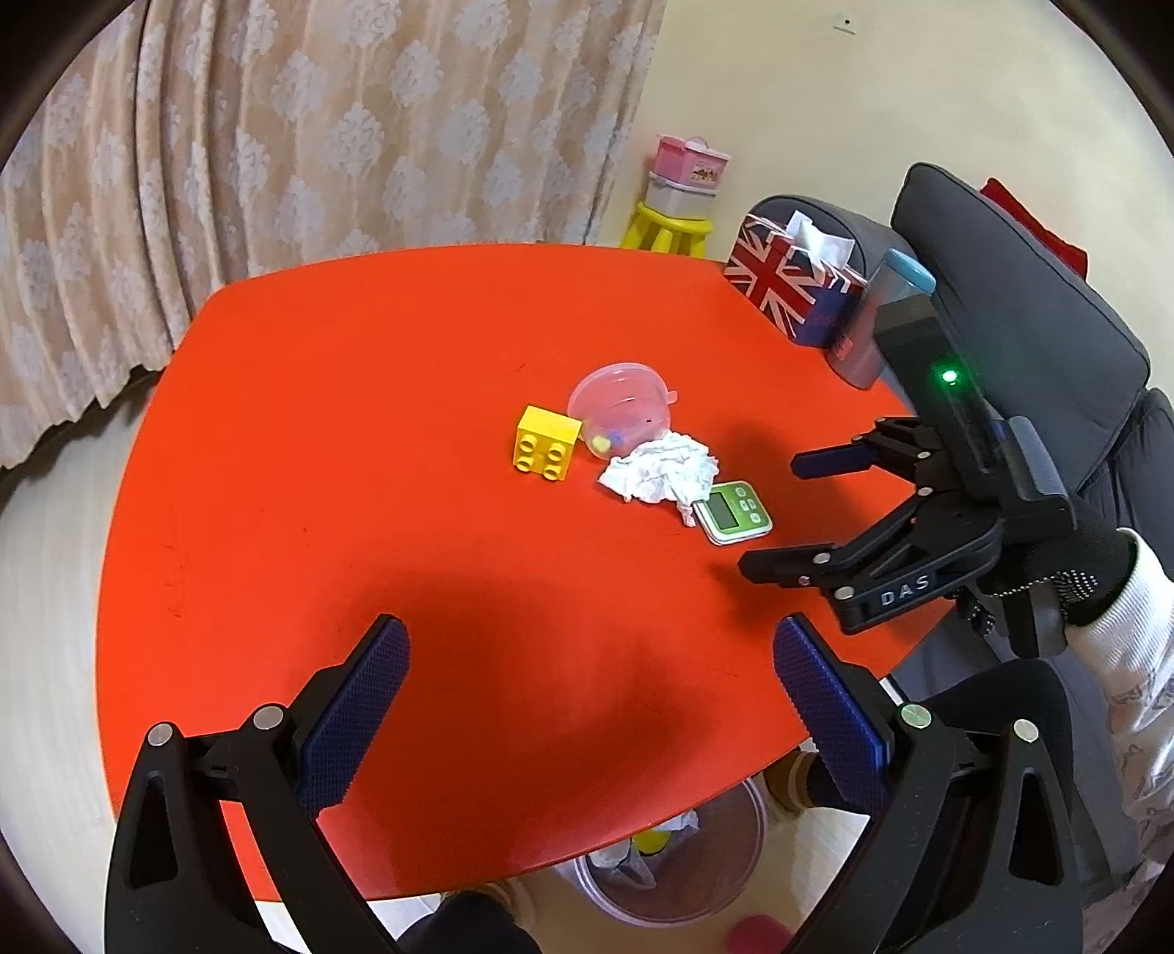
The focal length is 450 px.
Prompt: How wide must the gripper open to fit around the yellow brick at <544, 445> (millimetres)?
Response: About 31 millimetres, judging by the image.

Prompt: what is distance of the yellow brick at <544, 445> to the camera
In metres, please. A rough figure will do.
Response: The yellow brick at <544, 445> sits about 0.24 metres away.

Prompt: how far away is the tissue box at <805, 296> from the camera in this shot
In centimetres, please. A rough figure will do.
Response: The camera is 42 centimetres from the tissue box at <805, 296>.

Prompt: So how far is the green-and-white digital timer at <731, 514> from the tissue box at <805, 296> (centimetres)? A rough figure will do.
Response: roughly 31 centimetres

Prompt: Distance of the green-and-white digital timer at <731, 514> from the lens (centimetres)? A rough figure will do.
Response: Approximately 26 centimetres.

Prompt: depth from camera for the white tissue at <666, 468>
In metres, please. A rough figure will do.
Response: Roughly 0.25 metres.

